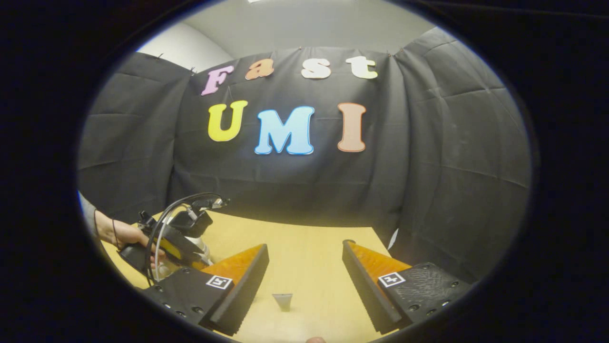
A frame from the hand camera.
Operator: Figure out whether pixel 345,281 or pixel 266,100 is nearer the camera.
Robot: pixel 345,281
Operator: Quick one: depth of pixel 397,263 in cm?
Robot: 8.4 centimetres
Operator: What distance separates pixel 299,202 from the camera in cm?
Robot: 78.3 centimetres
